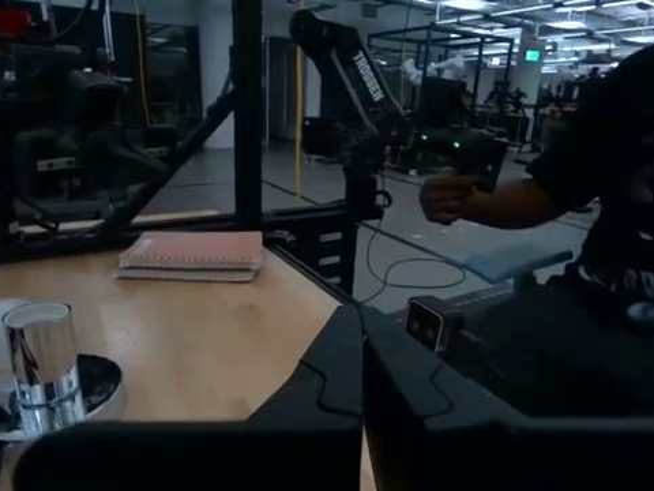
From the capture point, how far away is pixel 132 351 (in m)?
0.395

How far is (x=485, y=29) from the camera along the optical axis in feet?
13.166

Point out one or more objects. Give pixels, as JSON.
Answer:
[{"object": "person", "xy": [642, 205]}]

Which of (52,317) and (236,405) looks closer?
(52,317)

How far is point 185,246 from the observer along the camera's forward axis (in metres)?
0.604

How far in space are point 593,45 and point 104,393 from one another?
472.9 centimetres

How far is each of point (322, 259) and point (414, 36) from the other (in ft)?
12.903

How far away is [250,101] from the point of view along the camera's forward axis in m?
0.676

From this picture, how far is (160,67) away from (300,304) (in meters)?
4.381

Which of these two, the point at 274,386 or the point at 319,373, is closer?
the point at 319,373

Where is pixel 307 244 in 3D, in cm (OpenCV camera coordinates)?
(-3.6, -0.1, 79.8)

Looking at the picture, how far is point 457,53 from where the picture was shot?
4.087 m

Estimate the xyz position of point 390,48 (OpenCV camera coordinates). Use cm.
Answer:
(59.4, -185.4, 416.2)

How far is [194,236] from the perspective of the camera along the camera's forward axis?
64.7 centimetres

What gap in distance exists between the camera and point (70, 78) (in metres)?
0.489

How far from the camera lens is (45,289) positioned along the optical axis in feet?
1.656

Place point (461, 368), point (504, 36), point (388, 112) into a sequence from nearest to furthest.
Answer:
point (461, 368), point (388, 112), point (504, 36)

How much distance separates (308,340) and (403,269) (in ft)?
7.666
